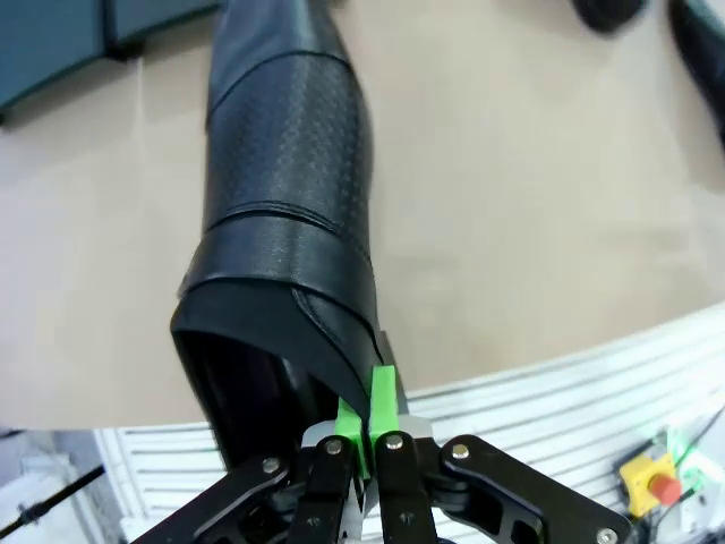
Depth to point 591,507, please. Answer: Point 591,507 sits about 76 mm away.
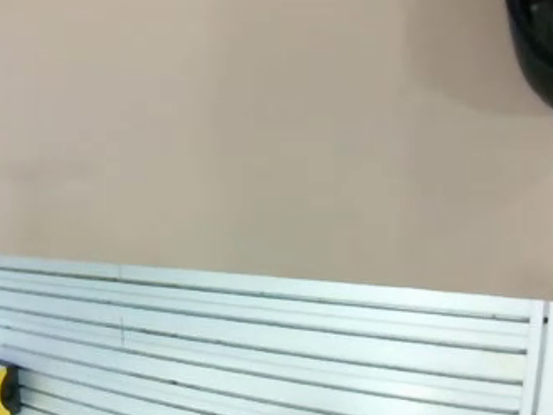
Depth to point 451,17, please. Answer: Point 451,17 sits about 405 mm away.
